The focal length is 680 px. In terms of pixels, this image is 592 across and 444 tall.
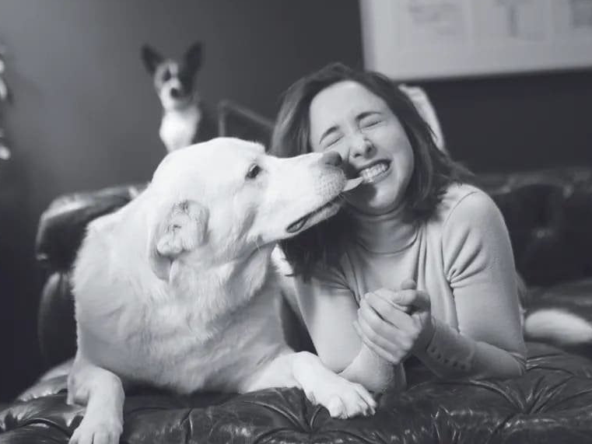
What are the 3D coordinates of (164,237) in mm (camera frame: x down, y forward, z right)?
(25, 1096, -210)

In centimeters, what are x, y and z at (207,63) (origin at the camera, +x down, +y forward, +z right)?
(-78, 333, -43)

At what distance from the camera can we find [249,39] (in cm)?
333

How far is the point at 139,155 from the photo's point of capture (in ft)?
10.8

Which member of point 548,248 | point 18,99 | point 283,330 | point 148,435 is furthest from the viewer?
point 18,99

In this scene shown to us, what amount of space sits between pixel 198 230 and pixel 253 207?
11cm

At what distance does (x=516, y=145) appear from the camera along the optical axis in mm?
3413

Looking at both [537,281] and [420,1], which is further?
[420,1]

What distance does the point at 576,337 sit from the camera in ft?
5.17

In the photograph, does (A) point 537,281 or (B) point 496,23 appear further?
(B) point 496,23

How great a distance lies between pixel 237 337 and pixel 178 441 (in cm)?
32

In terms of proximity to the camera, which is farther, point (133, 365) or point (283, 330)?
point (283, 330)

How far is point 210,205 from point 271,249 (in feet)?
0.47

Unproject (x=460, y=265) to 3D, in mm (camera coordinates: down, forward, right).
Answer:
(72, 1130, 273)

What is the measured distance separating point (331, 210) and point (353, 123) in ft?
0.50

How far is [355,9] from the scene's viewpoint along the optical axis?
336cm

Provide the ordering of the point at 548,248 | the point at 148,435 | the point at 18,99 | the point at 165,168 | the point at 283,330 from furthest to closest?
the point at 18,99
the point at 548,248
the point at 283,330
the point at 165,168
the point at 148,435

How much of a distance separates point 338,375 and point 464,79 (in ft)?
8.57

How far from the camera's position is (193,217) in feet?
3.66

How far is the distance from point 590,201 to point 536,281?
36cm

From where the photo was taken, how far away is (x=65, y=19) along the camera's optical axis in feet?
10.7

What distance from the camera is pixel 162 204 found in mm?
1123

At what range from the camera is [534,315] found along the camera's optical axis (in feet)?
5.59
